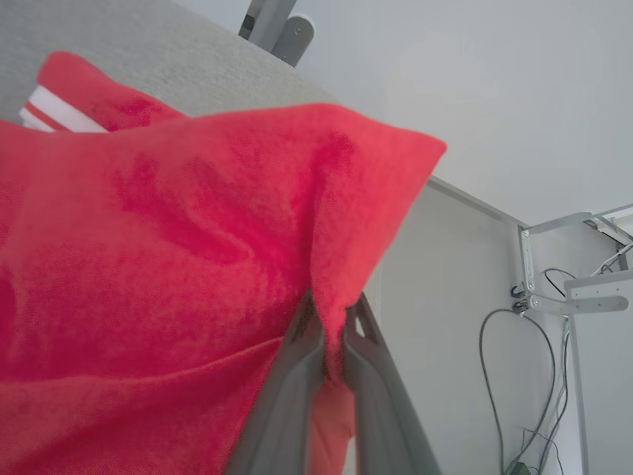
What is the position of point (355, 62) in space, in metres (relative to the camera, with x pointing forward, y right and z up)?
(0.563, 0.067, 0.304)

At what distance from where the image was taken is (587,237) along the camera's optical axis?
3.582 ft

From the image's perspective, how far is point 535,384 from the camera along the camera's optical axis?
810 mm

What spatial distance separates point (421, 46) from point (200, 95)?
441 millimetres

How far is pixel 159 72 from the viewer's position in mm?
219

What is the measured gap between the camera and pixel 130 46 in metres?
0.213

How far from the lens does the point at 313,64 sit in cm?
57.6

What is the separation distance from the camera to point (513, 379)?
778 mm

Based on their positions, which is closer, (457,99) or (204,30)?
(204,30)

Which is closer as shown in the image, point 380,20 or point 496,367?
point 380,20

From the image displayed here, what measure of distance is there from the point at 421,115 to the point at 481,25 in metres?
0.203

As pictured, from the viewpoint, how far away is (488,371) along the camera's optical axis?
0.755m

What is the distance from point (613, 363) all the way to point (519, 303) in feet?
0.747

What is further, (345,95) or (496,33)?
(345,95)

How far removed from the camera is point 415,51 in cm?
53.2

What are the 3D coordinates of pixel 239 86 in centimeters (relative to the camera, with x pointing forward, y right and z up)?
(25.6, -6.0, 11.8)

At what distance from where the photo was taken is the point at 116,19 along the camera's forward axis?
0.704 ft

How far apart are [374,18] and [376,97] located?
0.540ft

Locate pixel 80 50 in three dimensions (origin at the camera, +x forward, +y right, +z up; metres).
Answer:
(0.194, -0.141, 0.112)

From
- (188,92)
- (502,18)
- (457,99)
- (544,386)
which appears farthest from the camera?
(544,386)

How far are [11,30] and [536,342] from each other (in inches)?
43.24

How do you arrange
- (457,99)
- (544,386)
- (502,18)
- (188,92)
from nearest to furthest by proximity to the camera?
(188,92)
(502,18)
(457,99)
(544,386)

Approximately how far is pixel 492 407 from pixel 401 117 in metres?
0.685
